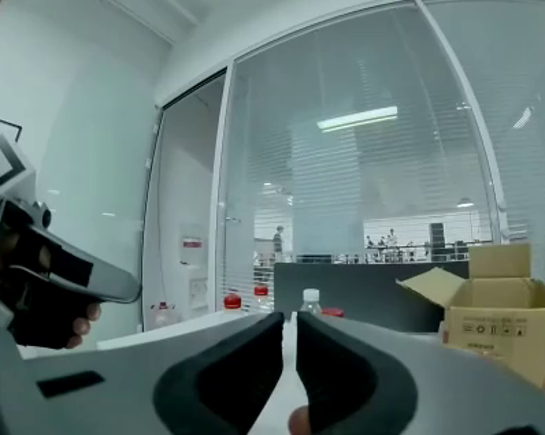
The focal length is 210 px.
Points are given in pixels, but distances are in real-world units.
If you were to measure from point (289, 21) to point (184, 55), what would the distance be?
122.4 centimetres

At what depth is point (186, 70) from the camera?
1.58m

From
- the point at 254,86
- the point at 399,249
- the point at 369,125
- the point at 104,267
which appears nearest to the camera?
the point at 104,267

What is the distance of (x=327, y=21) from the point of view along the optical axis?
36.57 inches

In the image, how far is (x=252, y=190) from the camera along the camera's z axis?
104.5cm

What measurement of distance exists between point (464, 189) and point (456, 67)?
547 millimetres

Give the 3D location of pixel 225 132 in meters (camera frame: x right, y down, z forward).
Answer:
(-0.292, -0.517, 1.184)

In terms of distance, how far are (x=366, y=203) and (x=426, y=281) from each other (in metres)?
0.43

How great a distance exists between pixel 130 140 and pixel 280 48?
55.05 inches

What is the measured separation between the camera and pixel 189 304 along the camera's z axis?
189.4cm

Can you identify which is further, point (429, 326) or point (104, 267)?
point (429, 326)

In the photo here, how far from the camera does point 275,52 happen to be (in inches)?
43.24

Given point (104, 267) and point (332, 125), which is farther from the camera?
point (332, 125)

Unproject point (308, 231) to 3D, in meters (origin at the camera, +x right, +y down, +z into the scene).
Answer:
(0.156, 0.063, 0.877)

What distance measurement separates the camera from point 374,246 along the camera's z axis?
0.73m

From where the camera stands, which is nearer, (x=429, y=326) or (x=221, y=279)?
(x=429, y=326)

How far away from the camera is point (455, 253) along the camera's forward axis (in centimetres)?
56.5

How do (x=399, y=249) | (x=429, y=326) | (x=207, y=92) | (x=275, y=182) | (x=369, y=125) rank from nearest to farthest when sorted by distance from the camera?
(x=429, y=326) → (x=399, y=249) → (x=369, y=125) → (x=275, y=182) → (x=207, y=92)

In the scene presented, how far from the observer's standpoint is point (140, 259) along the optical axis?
5.125ft

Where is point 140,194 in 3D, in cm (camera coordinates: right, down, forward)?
(-112.9, -18.5, 160.7)

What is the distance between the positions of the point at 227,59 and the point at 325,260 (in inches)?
61.02

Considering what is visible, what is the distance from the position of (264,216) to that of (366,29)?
1171 millimetres

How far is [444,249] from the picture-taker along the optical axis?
23.16 inches
